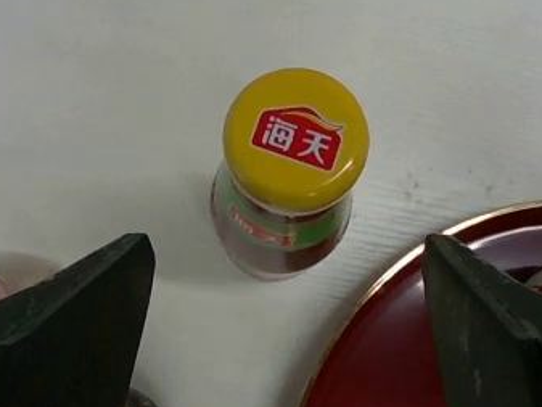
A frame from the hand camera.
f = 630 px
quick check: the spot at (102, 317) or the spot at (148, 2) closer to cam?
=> the spot at (102, 317)
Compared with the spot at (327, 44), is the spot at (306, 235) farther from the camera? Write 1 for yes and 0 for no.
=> 0
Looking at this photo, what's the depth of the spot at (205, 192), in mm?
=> 328 millimeters
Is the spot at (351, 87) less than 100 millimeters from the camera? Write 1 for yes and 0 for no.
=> 0
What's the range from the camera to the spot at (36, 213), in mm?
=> 323 millimeters
